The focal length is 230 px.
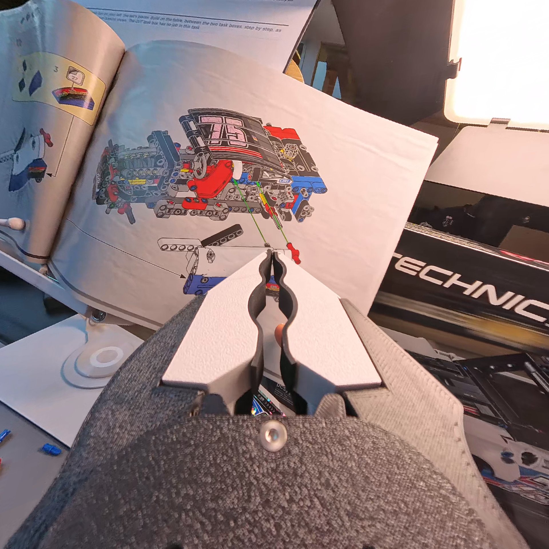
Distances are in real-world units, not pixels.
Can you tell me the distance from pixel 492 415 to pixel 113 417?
0.270 m

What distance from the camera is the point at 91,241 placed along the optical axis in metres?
0.154

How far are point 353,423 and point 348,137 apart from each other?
0.166 metres

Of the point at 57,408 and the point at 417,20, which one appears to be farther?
the point at 57,408

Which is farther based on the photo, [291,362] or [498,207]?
[498,207]

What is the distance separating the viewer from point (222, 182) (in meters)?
0.154

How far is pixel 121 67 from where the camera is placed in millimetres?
189

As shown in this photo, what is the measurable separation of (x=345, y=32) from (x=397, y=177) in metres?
0.127

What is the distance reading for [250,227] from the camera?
155mm

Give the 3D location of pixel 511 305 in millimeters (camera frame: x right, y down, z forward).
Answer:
(172, 22, 167)

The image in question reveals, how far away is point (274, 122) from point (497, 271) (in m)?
0.191

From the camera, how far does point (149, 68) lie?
0.567 ft

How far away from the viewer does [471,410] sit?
0.197 meters

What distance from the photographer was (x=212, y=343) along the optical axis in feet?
0.246

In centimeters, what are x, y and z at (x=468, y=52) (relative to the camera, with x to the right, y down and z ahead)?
(16.3, -18.6, 19.3)

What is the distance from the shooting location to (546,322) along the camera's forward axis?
0.527 feet

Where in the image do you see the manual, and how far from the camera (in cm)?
(341, 166), 15.5 cm

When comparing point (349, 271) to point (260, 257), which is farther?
point (349, 271)
